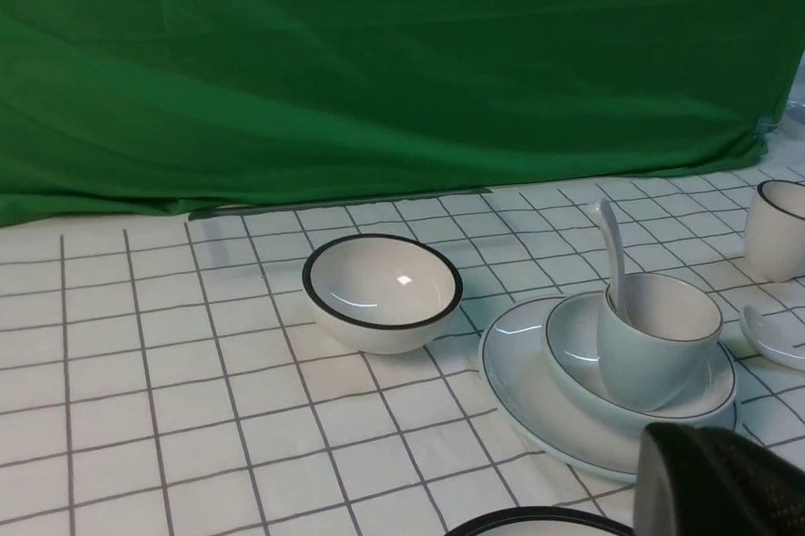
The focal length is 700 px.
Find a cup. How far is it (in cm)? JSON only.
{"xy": [796, 219], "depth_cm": 60.5}
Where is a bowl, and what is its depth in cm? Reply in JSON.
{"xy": [380, 281], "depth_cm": 53.1}
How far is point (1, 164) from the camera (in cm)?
55.3
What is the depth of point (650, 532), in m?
0.11
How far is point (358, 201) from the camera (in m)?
0.67
